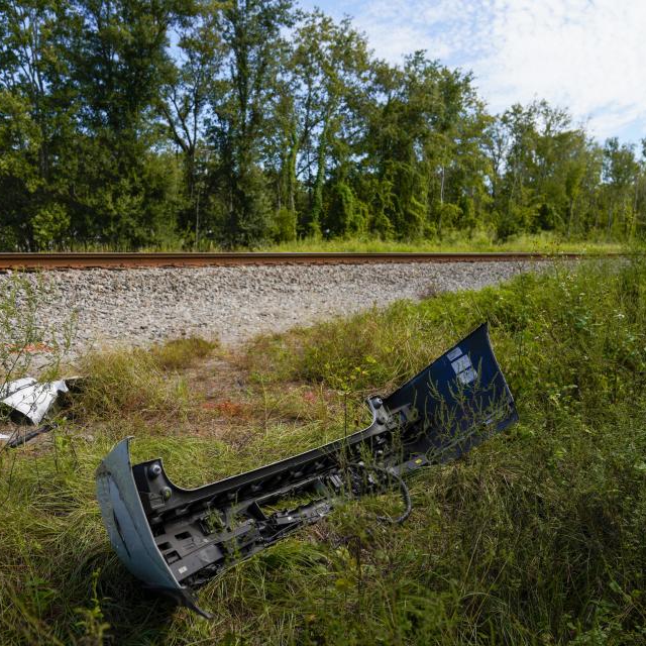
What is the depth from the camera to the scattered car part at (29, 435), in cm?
426.8
